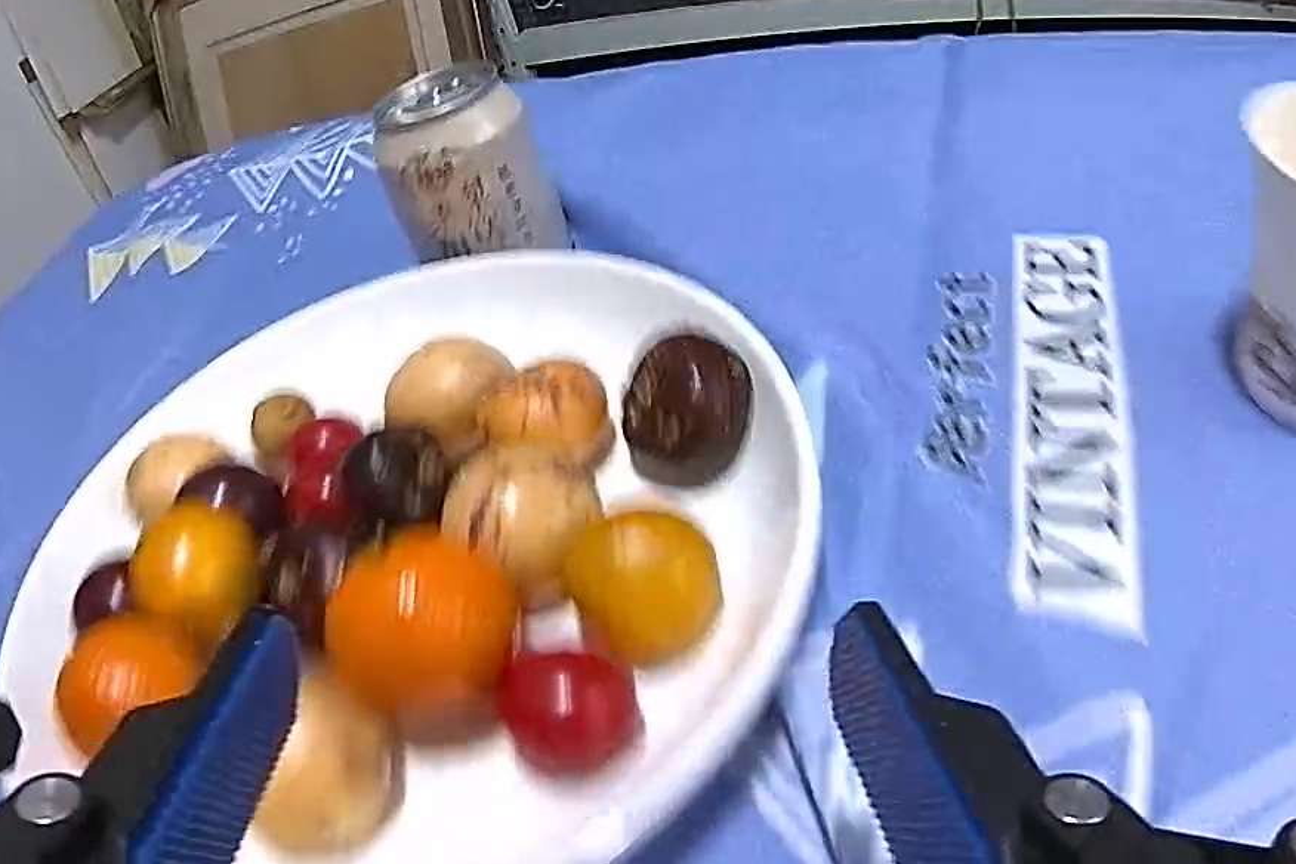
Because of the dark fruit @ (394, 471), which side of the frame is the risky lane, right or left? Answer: left
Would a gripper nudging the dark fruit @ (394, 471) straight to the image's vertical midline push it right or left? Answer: right
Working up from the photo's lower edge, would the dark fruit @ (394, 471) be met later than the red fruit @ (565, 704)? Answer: yes
